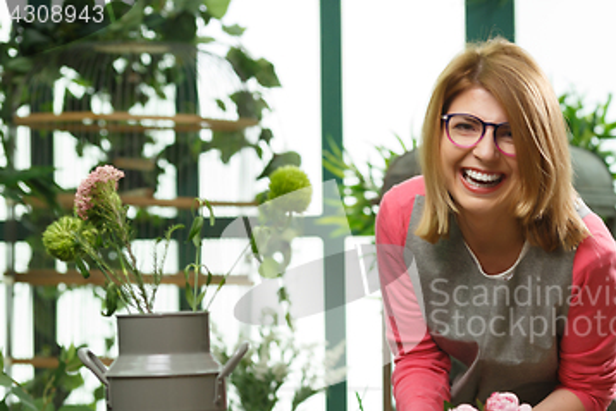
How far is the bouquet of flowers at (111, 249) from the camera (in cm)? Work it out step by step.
Edge pixels: (56, 219), (153, 313)
Physical span ≈ 19.1 cm
Apparent span = √((153 − 56)² + (313 − 219)²) = 135 px
Focal length ≈ 2120 px
Depth = focal length × physical span ÷ apparent span = 2120 × 19.1 ÷ 135 = 299.9 cm
